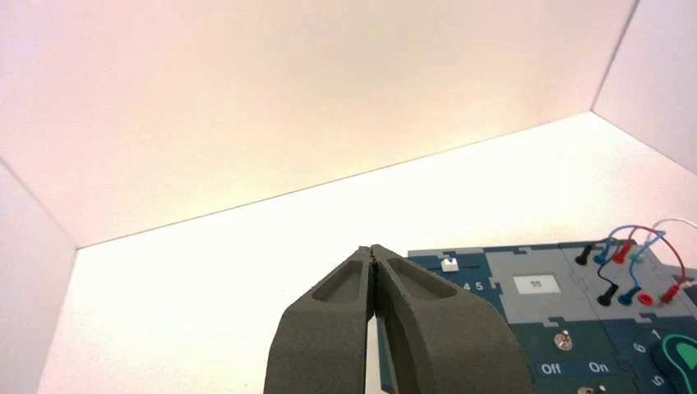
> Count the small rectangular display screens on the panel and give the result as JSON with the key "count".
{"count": 1}
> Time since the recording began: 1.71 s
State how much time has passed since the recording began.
1.71 seconds
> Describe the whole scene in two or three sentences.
A dark gripper with its fingers together points into a brightly lit, mostly empty space with pale walls and a white floor. At the lower right is a panel made of interlocking grey and dark blue-green pieces, with a small display, switches and printed labels. Coloured wires and plugs are attached near its right side.
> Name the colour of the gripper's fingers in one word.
Black
> What distance separates the point at [204, 149] from the camera?
The point at [204, 149] sits about 0.597 m away.
> Depth comparison between the point at [76, 276] and the point at [496, 255]: which is farther?
That's the point at [76, 276].
> Give me the range from the camera to the spot at [535, 329].
Roughly 0.385 m from the viewpoint.
